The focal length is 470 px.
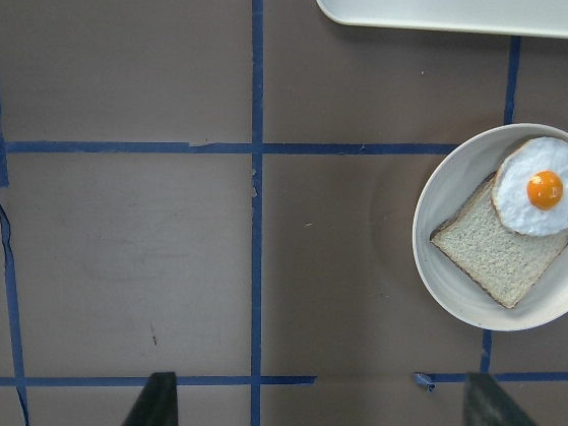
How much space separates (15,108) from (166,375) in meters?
0.391

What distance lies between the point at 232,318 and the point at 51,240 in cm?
19.4

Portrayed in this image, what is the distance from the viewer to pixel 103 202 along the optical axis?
45.6 centimetres

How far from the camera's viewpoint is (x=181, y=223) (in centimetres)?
46.2

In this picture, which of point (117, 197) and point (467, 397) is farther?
point (117, 197)

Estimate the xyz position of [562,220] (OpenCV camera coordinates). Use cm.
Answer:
(26.6, 0.7, 45.1)

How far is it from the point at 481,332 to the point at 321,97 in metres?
0.296

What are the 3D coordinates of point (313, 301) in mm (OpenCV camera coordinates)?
(30, 91, 482)

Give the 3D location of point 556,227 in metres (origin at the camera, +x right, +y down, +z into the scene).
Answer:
(0.261, 0.014, 0.453)

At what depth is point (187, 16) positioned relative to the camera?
430 millimetres

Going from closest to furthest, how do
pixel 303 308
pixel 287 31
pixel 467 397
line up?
pixel 467 397 → pixel 287 31 → pixel 303 308

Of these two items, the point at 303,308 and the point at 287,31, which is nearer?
the point at 287,31

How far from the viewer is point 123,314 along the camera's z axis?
18.72 inches

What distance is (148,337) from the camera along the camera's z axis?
48.1 cm

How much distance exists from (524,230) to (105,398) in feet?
1.488

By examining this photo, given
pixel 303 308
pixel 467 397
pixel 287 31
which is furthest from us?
pixel 303 308

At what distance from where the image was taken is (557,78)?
45.5 centimetres

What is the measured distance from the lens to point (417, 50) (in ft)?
1.459

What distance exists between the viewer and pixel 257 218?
0.465m

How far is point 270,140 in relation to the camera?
0.453 metres

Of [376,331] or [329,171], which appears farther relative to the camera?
[376,331]

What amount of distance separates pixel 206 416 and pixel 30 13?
1.407ft

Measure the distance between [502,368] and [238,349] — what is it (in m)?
0.283
